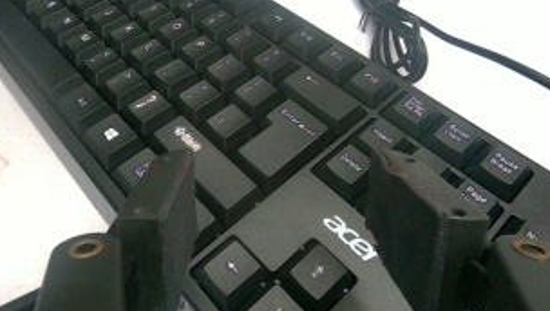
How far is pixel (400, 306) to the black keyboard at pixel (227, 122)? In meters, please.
0.088 m
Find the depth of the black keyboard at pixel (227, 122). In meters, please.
0.154 m
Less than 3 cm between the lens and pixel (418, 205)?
No
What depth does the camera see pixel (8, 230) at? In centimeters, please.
14.4 cm
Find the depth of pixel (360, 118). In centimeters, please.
16.2 cm
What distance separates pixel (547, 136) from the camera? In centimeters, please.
19.0 cm
